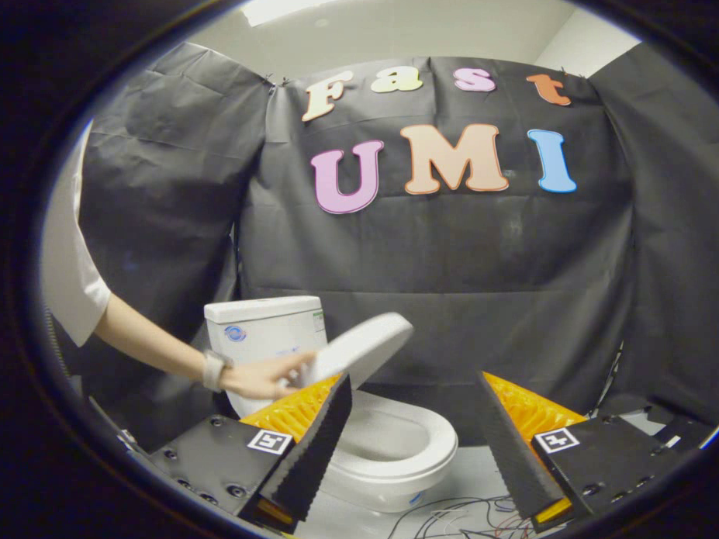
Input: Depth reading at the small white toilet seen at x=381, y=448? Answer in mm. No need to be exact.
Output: I'd estimate 445 millimetres.
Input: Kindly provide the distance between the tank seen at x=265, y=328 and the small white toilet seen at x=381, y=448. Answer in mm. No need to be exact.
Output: Somewhere around 415 millimetres.
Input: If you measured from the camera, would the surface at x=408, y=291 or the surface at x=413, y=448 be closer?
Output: The surface at x=413, y=448 is nearer the lens.
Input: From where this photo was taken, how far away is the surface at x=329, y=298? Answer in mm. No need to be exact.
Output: About 902 millimetres.
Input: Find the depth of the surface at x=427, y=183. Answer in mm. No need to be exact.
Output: Roughly 752 millimetres from the viewpoint.
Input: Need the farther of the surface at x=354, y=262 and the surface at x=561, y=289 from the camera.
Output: The surface at x=354, y=262 is farther.
